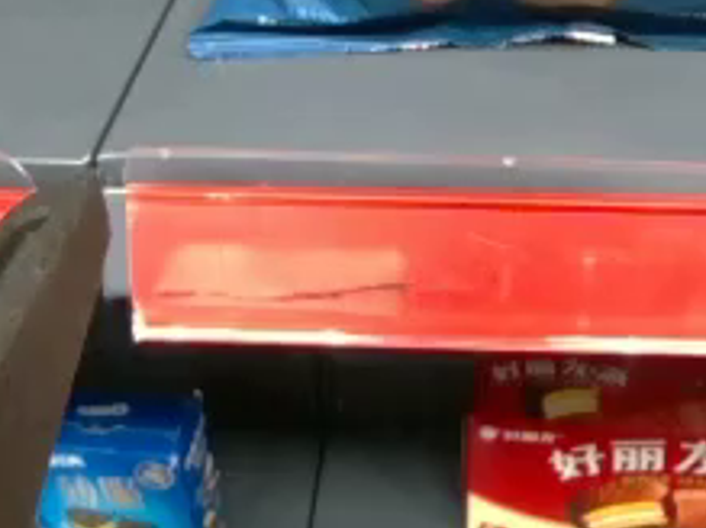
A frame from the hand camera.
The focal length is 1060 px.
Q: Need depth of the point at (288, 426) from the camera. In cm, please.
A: 68.3 cm.
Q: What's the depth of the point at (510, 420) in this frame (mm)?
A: 568 mm.
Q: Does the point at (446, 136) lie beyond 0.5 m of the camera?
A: Nope.
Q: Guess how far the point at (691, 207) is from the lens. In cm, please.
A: 24.4 cm.
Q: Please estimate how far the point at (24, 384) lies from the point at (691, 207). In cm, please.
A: 18.2 cm.
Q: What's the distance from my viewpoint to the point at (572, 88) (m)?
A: 0.276 m.
